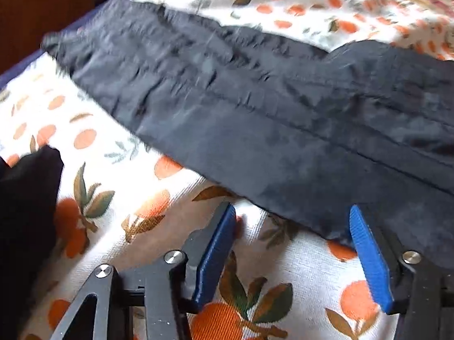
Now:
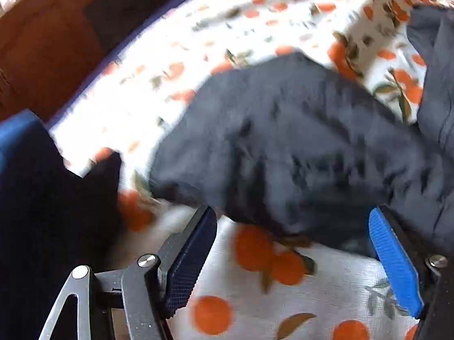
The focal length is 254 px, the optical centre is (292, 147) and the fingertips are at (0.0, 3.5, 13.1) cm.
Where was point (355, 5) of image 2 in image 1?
[382, 36]
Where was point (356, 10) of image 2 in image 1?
[382, 42]
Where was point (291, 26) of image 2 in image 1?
[303, 35]
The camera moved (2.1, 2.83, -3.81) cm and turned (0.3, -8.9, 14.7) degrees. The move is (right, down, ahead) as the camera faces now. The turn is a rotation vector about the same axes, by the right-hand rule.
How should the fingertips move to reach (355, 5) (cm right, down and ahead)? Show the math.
Same point in image 1: (382, 36)
Lens distortion: significant, but it mostly cancels in the depth
Corrected for the turn = (382, 36) rotated by (-0.3, 8.9, -14.7) degrees = (395, 5)
Disparity in x = 395 − 355 = 40 px
Pixels from centre = 395 − 292 = 103 px
Depth = (focal length × move right − pixels from centre × move ahead) ÷ disparity = (254 × 2.1 − 103 × (-3.81)) ÷ 40 = (533.4 − (-392.43)) ÷ 40 = 925.83 ÷ 40 = 23.1 cm
Right of the camera ≈ 6.6 cm
Down from the camera ≈ -15.0 cm
From the fingertips = (right, down, depth) − fingertips = (6.6, -15.0, 23.1) − (0.0, 3.5, 13.1) = (6.6, -18.5, 10.0) cm
Is that point where the fingertips would close? no
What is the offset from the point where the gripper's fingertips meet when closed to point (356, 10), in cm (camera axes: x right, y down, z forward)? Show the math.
Same point in image 1: (382, 42)
Lens distortion: significant, but it mostly cancels in the depth
Corrected for the turn = (382, 42) rotated by (-0.3, 8.9, -14.7) degrees = (396, 11)
Disparity in x = 396 − 356 = 40 px
Pixels from centre = 396 − 292 = 104 px
Depth = (focal length × move right − pixels from centre × move ahead) ÷ disparity = (254 × 2.1 − 104 × (-3.81)) ÷ 40 = (533.4 − (-396.24)) ÷ 40 = 929.64 ÷ 40 = 23.2 cm
Right of the camera ≈ 6.6 cm
Down from the camera ≈ -14.4 cm
From the fingertips = (right, down, depth) − fingertips = (6.6, -14.4, 23.2) − (0.0, 3.5, 13.1) = (6.6, -17.9, 10.1) cm
Is that point where the fingertips would close? no
